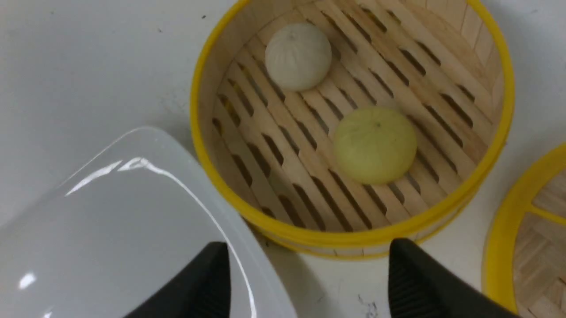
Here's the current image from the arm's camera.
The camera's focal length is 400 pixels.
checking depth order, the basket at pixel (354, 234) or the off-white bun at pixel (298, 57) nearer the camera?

basket

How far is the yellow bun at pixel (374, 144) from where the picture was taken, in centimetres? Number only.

26.3

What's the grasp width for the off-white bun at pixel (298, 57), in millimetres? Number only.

52

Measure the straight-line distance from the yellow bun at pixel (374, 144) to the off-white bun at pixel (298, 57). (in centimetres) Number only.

9.2

